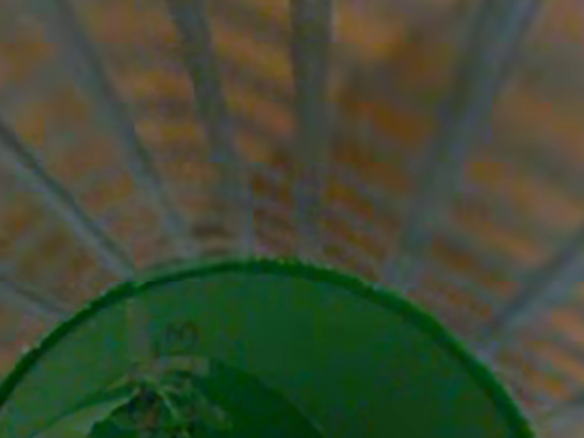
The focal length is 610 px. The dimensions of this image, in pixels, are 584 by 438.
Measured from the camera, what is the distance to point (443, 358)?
0.070 meters

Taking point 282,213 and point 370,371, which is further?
point 282,213

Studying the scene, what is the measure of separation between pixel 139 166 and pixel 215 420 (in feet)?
0.521

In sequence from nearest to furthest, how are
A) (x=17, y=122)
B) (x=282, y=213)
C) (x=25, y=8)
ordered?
(x=25, y=8) → (x=17, y=122) → (x=282, y=213)

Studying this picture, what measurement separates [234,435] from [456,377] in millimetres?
26

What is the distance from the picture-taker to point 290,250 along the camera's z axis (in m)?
0.253

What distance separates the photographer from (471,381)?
0.228 ft

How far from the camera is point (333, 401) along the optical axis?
0.067 metres

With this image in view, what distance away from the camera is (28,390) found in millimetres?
67

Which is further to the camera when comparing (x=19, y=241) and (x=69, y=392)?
(x=19, y=241)

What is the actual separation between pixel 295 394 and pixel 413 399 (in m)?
0.013

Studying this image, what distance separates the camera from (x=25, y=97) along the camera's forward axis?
0.545ft

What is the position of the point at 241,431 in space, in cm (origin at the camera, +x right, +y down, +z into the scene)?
(-0.6, 2.3, 6.5)

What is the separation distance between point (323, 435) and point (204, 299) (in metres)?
0.021

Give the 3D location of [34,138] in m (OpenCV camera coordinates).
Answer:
(-0.077, -0.024, 0.179)

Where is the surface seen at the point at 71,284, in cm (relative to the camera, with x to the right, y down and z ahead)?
(-8.7, 2.6, 23.2)

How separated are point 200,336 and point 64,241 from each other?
0.164 meters

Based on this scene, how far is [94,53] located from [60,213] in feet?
0.222

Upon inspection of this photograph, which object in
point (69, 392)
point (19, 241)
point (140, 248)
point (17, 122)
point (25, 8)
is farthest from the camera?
point (140, 248)

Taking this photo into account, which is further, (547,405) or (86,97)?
(547,405)

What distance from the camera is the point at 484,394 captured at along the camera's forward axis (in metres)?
0.069

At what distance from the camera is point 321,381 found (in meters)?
0.068

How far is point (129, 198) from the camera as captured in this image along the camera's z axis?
224 millimetres
